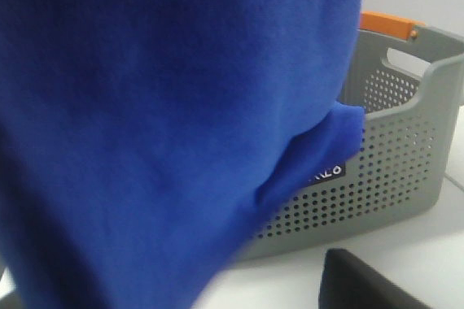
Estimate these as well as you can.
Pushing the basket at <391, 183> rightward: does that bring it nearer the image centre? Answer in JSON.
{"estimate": "no"}
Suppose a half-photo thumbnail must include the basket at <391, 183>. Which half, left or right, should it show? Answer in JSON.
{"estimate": "right"}
